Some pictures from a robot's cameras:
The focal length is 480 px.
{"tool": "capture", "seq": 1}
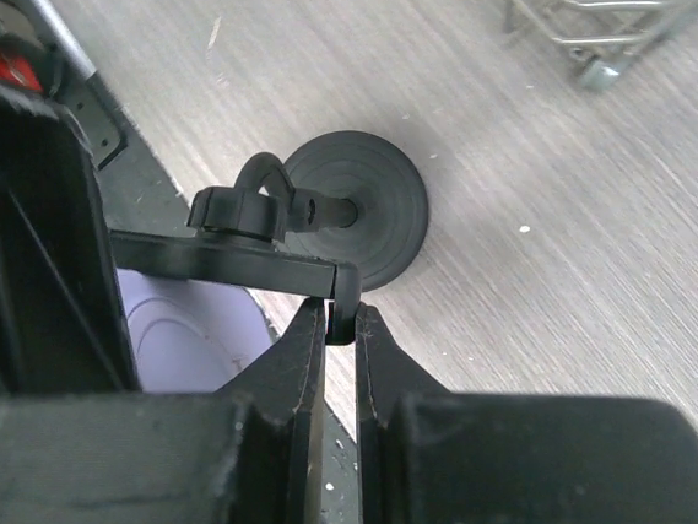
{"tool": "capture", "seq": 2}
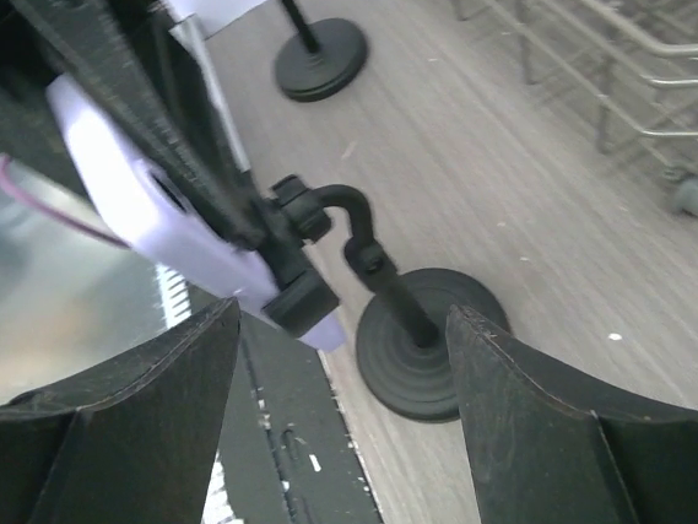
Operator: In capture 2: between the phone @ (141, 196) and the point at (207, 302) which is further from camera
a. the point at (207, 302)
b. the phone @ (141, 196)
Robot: a
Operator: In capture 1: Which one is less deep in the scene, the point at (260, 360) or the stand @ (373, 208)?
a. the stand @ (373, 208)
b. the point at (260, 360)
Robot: b
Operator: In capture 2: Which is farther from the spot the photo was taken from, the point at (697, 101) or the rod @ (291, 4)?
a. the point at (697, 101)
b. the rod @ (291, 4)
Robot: b
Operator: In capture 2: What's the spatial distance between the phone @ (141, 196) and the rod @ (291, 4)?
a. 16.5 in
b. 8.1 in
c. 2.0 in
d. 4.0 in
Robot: a
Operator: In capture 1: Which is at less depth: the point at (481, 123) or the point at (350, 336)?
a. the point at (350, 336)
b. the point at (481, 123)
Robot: a
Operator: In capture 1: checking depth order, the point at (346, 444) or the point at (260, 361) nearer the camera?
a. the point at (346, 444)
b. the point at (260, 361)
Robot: b
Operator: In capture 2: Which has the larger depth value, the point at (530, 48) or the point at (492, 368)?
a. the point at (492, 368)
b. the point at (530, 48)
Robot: b
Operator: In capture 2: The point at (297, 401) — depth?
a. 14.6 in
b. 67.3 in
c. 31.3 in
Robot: a
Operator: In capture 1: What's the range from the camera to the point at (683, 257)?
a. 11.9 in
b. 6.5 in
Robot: a
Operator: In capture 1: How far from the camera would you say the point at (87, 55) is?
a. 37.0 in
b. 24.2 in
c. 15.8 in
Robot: c
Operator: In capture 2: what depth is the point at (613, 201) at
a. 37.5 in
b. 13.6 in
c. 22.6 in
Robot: b
